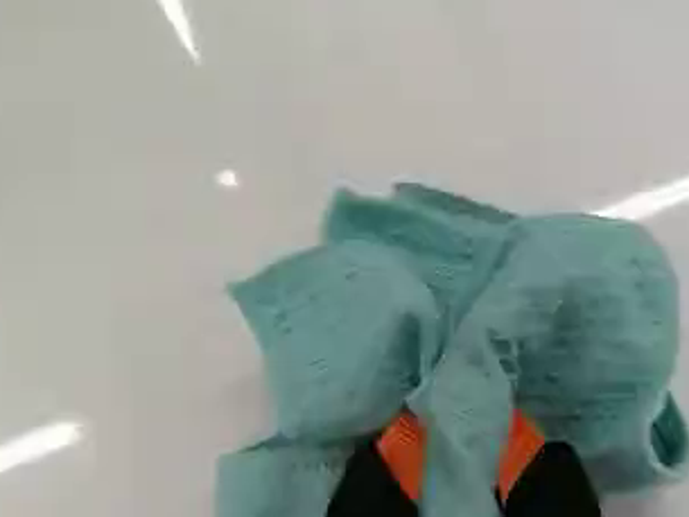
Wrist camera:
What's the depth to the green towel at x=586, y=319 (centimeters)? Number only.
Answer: 13.3
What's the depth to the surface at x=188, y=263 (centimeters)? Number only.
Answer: 25.7
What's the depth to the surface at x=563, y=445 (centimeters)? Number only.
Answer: 12.1
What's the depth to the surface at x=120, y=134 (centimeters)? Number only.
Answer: 29.8
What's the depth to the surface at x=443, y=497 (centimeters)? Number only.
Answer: 11.0
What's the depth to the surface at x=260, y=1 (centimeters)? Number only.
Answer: 32.6
